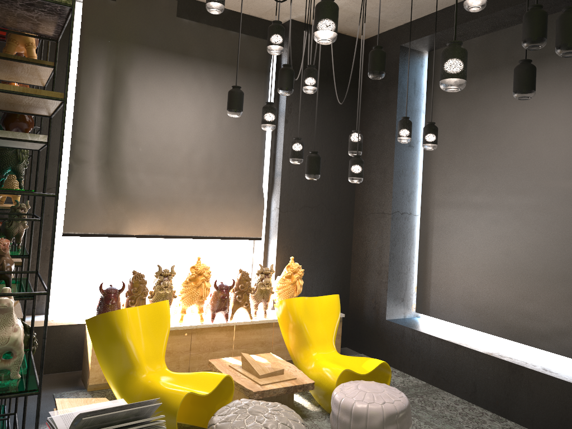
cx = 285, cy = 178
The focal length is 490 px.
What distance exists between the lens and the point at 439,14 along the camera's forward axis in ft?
17.5

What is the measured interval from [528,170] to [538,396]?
6.61ft

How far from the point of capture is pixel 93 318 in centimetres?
372

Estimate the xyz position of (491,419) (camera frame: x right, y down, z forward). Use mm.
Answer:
(1766, 2073, 4249)

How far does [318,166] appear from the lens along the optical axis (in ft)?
13.1

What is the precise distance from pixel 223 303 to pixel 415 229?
8.15 feet

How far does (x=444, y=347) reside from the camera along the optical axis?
16.1ft

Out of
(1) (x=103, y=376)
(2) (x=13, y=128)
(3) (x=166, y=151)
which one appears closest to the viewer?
(2) (x=13, y=128)

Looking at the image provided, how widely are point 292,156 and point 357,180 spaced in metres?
30.2

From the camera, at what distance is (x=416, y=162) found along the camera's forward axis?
233 inches

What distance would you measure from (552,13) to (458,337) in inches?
130

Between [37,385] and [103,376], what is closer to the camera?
[37,385]

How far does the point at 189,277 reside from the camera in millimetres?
4717

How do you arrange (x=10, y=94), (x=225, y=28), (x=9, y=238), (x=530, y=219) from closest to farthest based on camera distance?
(x=10, y=94)
(x=9, y=238)
(x=530, y=219)
(x=225, y=28)

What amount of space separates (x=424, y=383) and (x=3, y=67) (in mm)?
4687

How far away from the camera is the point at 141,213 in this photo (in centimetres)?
511

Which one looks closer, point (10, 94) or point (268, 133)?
point (10, 94)

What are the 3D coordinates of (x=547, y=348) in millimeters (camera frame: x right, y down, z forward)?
(2358, 1531, 4461)

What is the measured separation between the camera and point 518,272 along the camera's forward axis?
15.6 ft

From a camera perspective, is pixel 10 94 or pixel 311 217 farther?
pixel 311 217

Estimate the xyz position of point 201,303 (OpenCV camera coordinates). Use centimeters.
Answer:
(-82, 121, 479)

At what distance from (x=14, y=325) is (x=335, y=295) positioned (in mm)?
3445

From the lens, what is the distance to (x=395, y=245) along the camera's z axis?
18.9 feet
